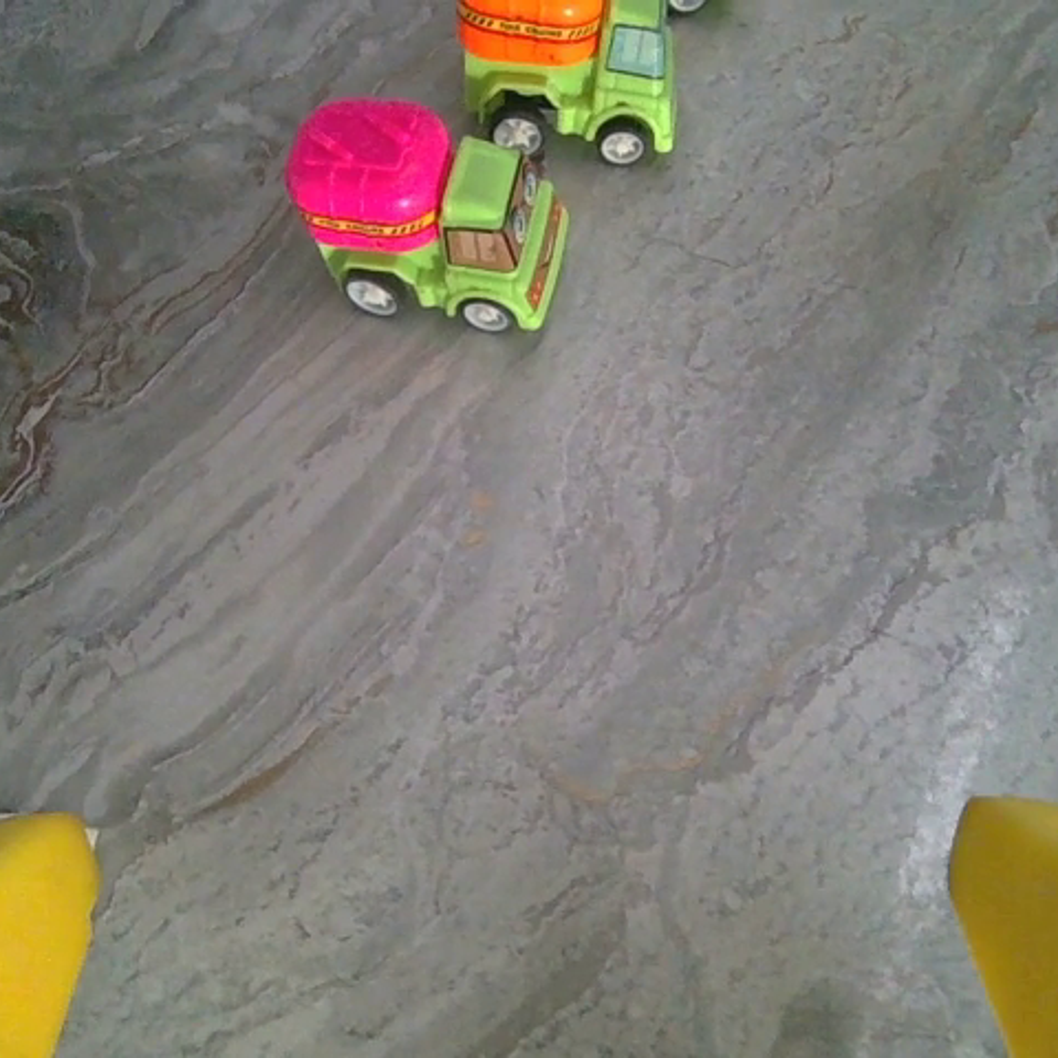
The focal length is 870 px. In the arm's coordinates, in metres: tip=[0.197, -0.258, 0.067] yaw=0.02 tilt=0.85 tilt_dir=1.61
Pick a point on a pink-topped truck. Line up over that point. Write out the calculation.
Pink-topped truck: pixel (430, 221)
Spot straight below the gripper: (519, 869)
Error right in the image: about -0.016 m
Error up in the image: about 0.108 m
Image right, in the arm's axes = (cos(yaw), sin(yaw)) = (cos(0.02), sin(0.02)) = (1.000, 0.020)
Image up, in the arm's axes = (-sin(yaw), cos(yaw)) = (-0.020, 1.000)
Move = error right * image right + error up * image up = -0.016 * (1.000, 0.020) + 0.108 * (-0.020, 1.000) = (-0.018, 0.108) m
Target = tip + move = (0.197, -0.258) + (-0.018, 0.108) = (0.179, -0.150) m
Length of the move = sqrt((-0.018)^2 + 0.108^2) = 0.109 m
Lined up to begin with (within 0.02 m)? 0.109 >= 0.02, so no
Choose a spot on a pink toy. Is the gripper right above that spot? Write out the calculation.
Pink toy: pixel (371, 159)
Spot straight below the gripper: (519, 869)
Error right in the image: about -0.026 m
Error up in the image: about 0.114 m
Image right, in the arm's axes = (cos(yaw), sin(yaw)) = (cos(0.02), sin(0.02)) = (1.000, 0.020)
Image up, in the arm's axes = (-sin(yaw), cos(yaw)) = (-0.020, 1.000)
Move = error right * image right + error up * image up = -0.026 * (1.000, 0.020) + 0.114 * (-0.020, 1.000) = (-0.028, 0.113) m
Target = tip + move = (0.197, -0.258) + (-0.028, 0.113) = (0.169, -0.145) m
Length of the move = sqrt((-0.028)^2 + 0.113^2) = 0.116 m
Lined up (within 0.02 m)? 0.116 >= 0.02, so no
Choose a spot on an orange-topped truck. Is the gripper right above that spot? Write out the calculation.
Orange-topped truck: pixel (576, 67)
Spot straight below the gripper: (519, 869)
Error right in the image: about 0.012 m
Error up in the image: about 0.152 m
Image right, in the arm's axes = (cos(yaw), sin(yaw)) = (cos(0.02), sin(0.02)) = (1.000, 0.020)
Image up, in the arm's axes = (-sin(yaw), cos(yaw)) = (-0.020, 1.000)
Move = error right * image right + error up * image up = 0.012 * (1.000, 0.020) + 0.152 * (-0.020, 1.000) = (0.009, 0.152) m
Target = tip + move = (0.197, -0.258) + (0.009, 0.152) = (0.206, -0.106) m
Length of the move = sqrt(0.009^2 + 0.152^2) = 0.152 m
Lined up (within 0.02 m)? 0.152 >= 0.02, so no
